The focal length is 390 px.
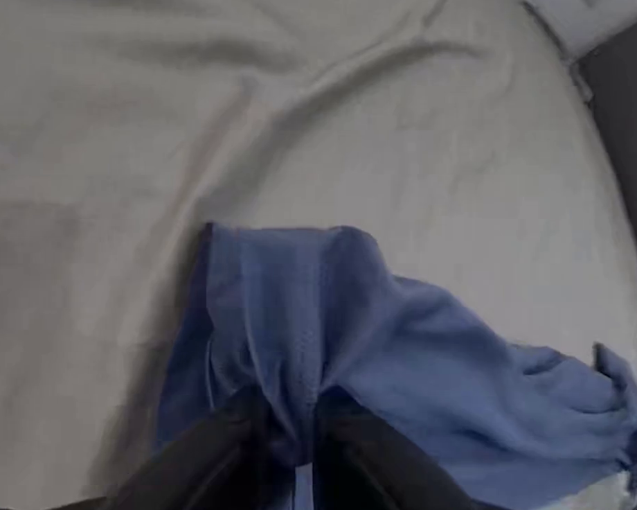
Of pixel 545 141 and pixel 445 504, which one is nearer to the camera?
pixel 445 504

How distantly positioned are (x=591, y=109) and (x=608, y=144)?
164mm

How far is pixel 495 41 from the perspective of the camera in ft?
1.607

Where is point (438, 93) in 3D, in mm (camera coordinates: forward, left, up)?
(288, -98, 127)

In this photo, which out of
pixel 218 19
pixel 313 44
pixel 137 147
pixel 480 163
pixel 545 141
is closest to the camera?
pixel 137 147

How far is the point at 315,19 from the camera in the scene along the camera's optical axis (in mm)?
211

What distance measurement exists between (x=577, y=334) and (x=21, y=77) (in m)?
0.489

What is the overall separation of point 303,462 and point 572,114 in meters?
0.980

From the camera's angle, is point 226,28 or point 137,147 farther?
point 226,28

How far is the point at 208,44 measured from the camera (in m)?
0.155

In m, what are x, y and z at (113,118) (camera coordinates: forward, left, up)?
(0.118, 0.071, 0.047)

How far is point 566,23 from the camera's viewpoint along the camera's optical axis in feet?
3.648

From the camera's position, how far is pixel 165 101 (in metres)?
0.133

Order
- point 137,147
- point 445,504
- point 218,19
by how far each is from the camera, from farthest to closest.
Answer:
1. point 218,19
2. point 137,147
3. point 445,504

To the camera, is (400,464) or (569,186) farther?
(569,186)

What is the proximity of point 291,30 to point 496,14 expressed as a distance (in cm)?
62.0

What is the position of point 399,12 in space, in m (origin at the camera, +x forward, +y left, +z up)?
(0.295, -0.074, 0.208)

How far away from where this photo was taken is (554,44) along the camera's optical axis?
113.7 centimetres

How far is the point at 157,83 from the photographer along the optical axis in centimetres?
13.2

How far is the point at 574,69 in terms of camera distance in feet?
3.821

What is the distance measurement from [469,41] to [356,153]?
1.061 feet

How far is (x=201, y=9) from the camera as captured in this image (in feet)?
0.516
